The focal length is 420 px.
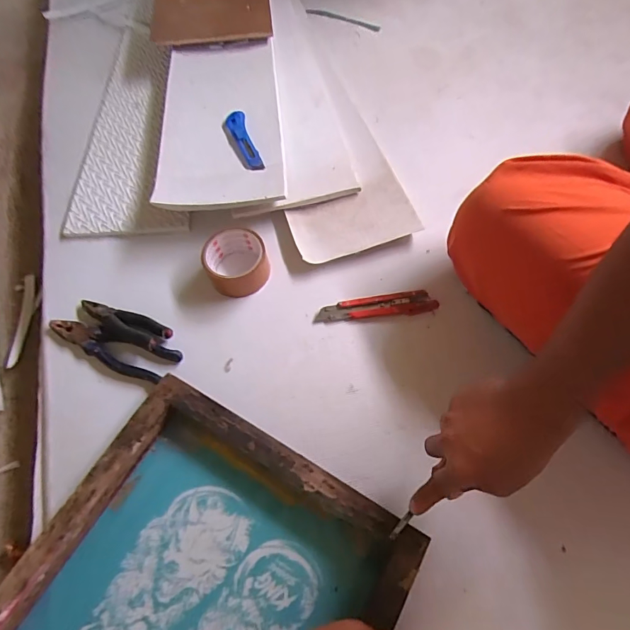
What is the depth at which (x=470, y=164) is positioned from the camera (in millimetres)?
682

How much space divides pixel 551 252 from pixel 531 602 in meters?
0.353

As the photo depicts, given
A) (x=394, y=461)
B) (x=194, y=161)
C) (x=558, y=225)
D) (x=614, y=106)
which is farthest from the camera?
(x=614, y=106)

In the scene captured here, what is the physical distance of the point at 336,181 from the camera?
25.49 inches

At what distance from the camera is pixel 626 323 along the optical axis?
1.098ft

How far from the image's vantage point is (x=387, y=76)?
2.588 ft

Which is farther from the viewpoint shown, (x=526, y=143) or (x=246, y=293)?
(x=526, y=143)

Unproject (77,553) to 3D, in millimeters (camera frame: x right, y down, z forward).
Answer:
(-259, 259, 457)

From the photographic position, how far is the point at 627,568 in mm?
430

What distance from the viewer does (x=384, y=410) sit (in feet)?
1.716

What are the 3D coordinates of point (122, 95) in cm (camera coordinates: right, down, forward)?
(-34.8, -39.5, 75.8)

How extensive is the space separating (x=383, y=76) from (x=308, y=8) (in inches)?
9.20

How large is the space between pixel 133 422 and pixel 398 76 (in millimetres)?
746

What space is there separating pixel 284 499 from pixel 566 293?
0.383 m

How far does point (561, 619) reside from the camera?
409 mm

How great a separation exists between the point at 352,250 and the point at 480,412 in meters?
0.303

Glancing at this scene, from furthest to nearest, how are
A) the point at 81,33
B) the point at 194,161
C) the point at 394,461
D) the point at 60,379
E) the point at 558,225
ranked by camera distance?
the point at 81,33 > the point at 194,161 > the point at 60,379 > the point at 394,461 > the point at 558,225

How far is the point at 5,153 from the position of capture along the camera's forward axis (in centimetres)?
83.7

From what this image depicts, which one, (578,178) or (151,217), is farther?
(151,217)

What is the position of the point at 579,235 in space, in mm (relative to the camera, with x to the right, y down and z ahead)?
(266, -80, 423)

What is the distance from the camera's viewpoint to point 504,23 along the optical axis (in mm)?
775

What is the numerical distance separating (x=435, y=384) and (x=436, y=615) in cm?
24.1
